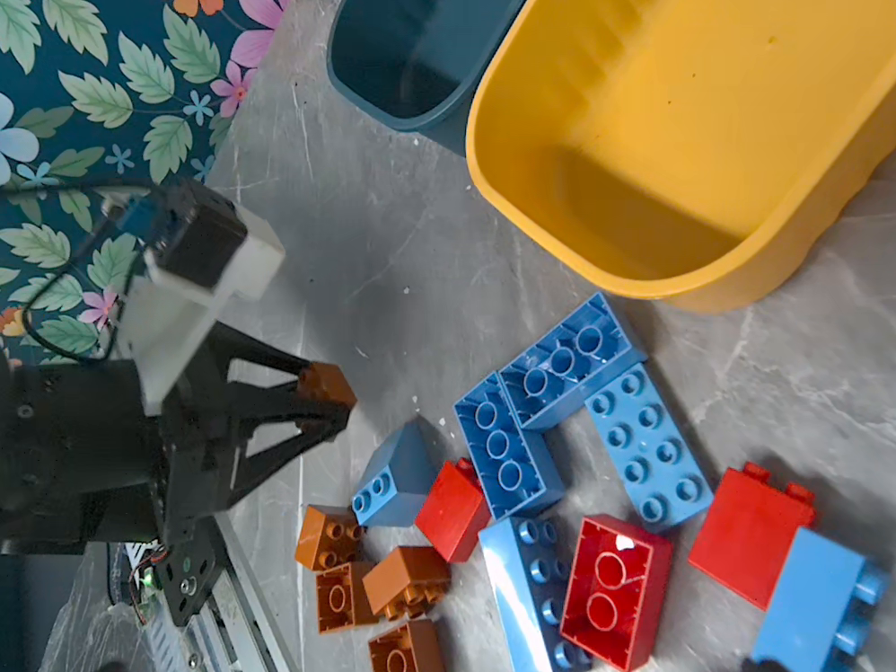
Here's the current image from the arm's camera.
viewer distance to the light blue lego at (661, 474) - 25.2 centimetres
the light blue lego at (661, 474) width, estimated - 2.9 centimetres
